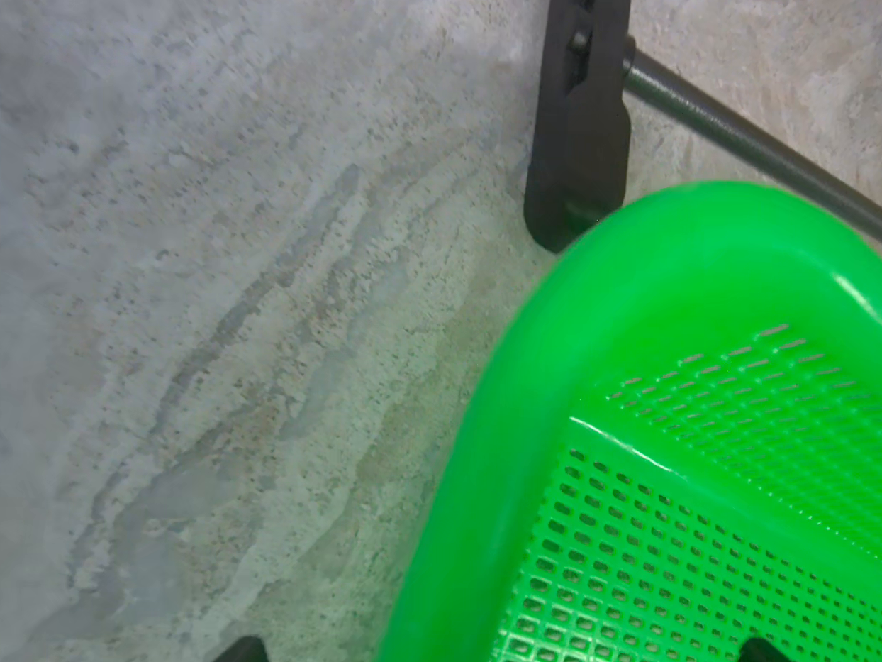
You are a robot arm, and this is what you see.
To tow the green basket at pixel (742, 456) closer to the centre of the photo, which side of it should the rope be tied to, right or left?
Left
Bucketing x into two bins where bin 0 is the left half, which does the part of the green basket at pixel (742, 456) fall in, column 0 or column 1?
Column 1
